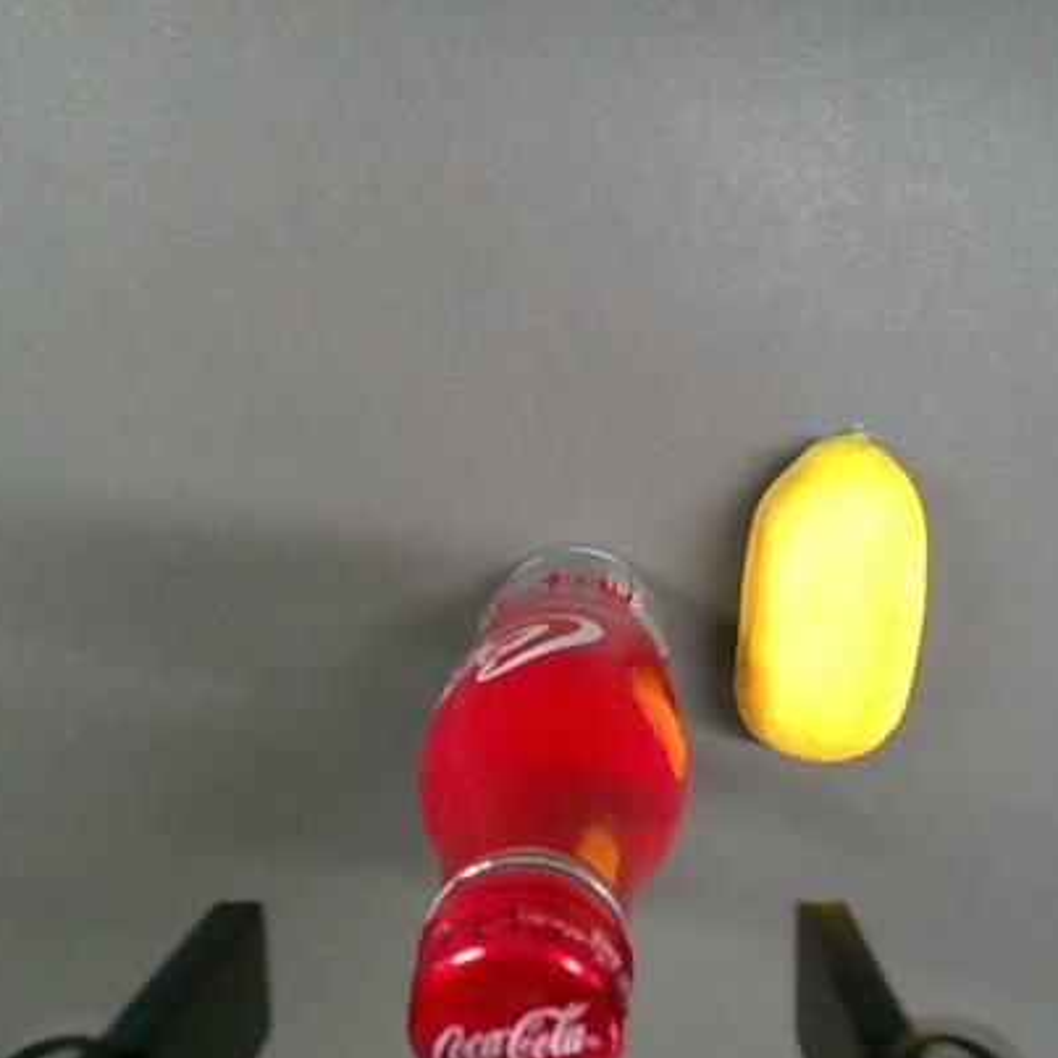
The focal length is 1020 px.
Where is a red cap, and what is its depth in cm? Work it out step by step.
Pixel: (526, 962)
Edges: (414, 971), (625, 999)
Span in the image = √((625 − 414)² + (999 − 971)²) = 213 px
True span ≈ 2.5 cm
Distance = focal length × true span / span in the image = 1020 × 2.5 / 213 = 12.0 cm
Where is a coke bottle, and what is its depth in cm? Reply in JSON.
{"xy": [555, 746], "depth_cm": 16.3}
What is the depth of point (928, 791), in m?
0.305
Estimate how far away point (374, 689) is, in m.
0.299
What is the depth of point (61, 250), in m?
0.274
